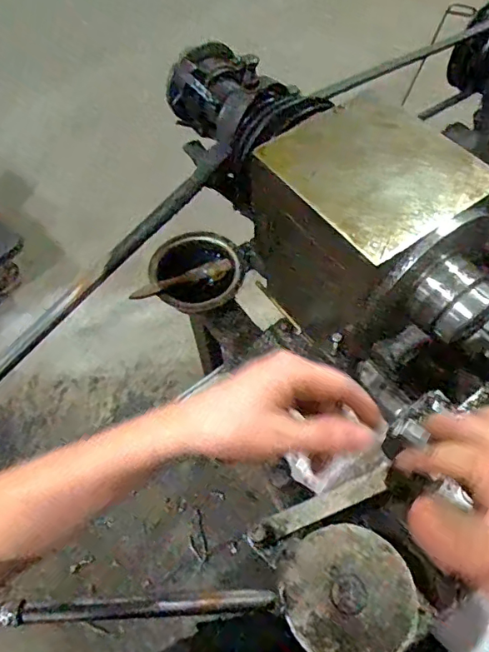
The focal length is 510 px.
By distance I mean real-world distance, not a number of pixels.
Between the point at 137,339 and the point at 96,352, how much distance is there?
5.51 inches

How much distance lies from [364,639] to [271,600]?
73 mm

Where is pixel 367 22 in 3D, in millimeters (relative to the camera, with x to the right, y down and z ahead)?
(234, -578, 950)

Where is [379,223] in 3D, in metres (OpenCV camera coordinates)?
(0.111, -0.084, 0.416)

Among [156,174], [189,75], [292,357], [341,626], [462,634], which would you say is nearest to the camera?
[292,357]

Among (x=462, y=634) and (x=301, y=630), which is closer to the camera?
(x=301, y=630)

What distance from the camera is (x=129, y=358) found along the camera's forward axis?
1596 mm

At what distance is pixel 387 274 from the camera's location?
416 millimetres

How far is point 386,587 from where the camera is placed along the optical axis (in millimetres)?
397

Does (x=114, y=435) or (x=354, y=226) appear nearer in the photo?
(x=114, y=435)

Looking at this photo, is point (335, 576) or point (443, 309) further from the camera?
point (443, 309)

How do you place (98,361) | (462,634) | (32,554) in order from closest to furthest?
(32,554)
(462,634)
(98,361)

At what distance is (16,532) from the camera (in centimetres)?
33.4

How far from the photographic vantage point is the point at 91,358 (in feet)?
5.245

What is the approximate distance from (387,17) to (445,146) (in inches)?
25.27

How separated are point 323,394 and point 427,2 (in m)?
0.940

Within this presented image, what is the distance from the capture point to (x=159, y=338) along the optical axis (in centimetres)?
159.8

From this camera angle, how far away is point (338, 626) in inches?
15.25

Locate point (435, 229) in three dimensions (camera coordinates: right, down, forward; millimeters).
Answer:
(157, -80, 418)

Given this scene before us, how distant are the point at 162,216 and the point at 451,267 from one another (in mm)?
301

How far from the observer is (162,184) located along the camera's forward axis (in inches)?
27.44

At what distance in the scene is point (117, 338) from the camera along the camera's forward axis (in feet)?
5.321

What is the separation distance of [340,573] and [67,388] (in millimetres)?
1195
